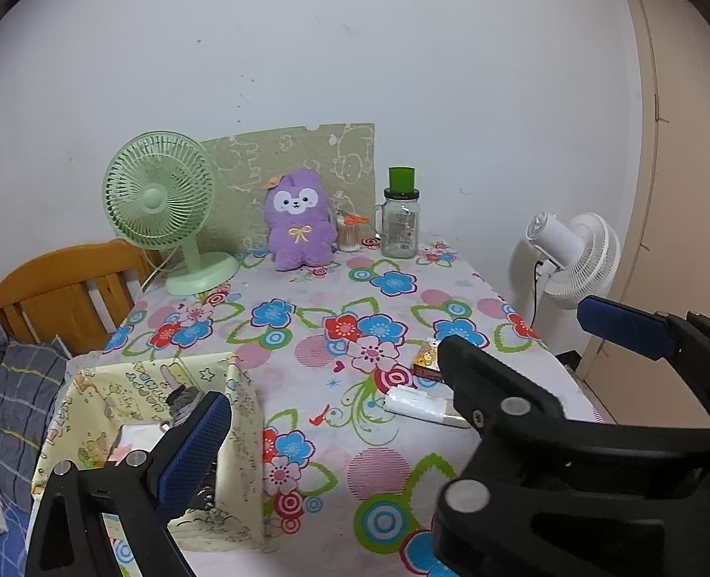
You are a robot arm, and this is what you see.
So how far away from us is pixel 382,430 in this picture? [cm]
That's 28.7 centimetres.
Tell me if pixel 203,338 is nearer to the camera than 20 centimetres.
no
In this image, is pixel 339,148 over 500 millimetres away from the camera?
yes
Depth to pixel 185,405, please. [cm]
Maybe 20.9 centimetres.
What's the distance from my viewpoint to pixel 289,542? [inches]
The depth is 7.2 inches.
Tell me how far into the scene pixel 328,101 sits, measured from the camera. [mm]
Pixel 328,101 sits about 590 millimetres away.
